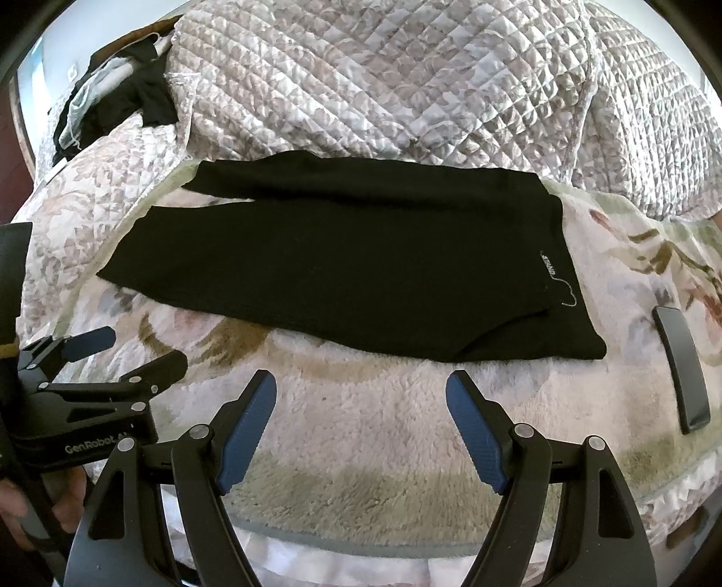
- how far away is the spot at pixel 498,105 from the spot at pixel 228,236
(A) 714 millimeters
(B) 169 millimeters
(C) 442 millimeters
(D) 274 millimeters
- (C)
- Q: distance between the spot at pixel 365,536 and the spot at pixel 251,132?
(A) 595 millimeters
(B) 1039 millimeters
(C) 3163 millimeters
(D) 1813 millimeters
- (A)
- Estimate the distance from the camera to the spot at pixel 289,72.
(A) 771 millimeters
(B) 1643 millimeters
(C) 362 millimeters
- (C)
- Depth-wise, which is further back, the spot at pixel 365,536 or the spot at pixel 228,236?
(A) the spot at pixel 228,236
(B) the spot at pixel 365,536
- (A)
